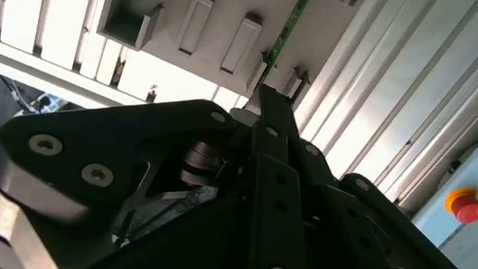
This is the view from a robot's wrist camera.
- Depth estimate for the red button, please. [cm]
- Roughly 36.6 centimetres from the viewpoint.
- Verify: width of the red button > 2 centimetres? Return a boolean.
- True
